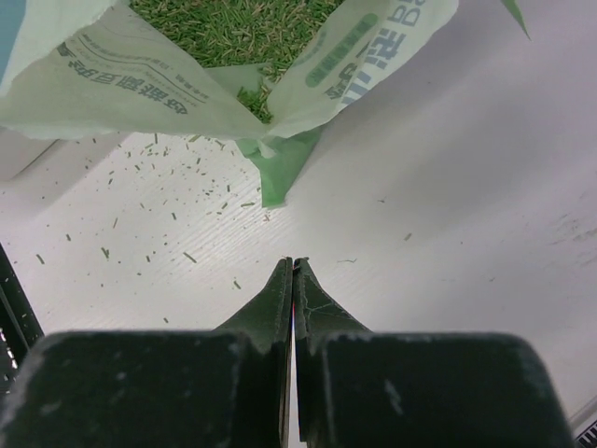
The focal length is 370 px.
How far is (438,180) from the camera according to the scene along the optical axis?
0.978 ft

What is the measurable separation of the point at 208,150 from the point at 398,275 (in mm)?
211

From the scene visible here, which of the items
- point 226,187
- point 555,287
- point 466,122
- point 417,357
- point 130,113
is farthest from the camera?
point 226,187

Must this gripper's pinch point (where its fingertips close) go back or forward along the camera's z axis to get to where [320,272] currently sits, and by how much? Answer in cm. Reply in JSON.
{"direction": "forward", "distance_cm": 16.6}

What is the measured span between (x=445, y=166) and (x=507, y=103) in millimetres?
70

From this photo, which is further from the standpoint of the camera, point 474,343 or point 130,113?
point 130,113

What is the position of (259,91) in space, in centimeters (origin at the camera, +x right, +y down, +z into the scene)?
(-2.7, -9.4, 25.3)

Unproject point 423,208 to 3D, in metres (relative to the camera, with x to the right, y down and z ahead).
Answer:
(0.103, -0.014, 0.299)

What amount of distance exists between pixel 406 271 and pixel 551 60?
0.665 feet

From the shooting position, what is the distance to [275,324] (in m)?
0.083

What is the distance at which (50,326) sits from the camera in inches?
15.06

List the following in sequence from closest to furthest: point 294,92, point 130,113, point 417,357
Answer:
point 417,357 → point 130,113 → point 294,92

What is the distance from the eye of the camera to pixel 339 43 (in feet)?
0.734

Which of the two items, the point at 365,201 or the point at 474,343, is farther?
the point at 365,201

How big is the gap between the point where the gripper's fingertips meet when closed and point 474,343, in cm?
11.7

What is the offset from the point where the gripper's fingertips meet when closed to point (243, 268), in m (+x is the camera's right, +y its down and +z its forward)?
(-0.048, 0.022, 0.184)

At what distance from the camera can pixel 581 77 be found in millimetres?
279

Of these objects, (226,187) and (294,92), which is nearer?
(294,92)

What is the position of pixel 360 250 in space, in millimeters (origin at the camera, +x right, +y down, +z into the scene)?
(53, 21, 309)

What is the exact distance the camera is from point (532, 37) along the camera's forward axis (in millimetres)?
291

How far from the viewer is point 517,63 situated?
29.1cm

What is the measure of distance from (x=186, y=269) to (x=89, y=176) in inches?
6.07

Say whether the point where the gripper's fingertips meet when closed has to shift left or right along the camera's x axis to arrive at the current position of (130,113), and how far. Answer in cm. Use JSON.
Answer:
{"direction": "left", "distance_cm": 7.1}

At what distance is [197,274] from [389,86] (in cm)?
24.4

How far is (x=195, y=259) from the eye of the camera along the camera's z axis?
0.346m

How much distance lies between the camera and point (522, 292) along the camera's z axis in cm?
27.5

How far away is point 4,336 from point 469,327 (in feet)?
1.549
